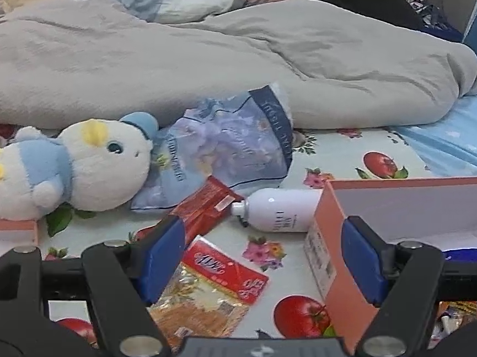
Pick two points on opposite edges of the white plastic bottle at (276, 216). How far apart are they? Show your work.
Real span ~ 5.8 cm
Edges: (276, 188), (276, 232)
Apparent span = 232 - 188 = 44 px
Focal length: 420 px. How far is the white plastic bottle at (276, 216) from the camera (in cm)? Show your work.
Depth = focal length * real span / apparent span = 420 * 5.8 / 44 = 55.4 cm
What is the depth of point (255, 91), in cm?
60.0
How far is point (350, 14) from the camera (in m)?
1.050
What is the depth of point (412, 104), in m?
0.843
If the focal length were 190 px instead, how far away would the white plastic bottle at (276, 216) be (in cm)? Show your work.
Depth = focal length * real span / apparent span = 190 * 5.8 / 44 = 25.0 cm
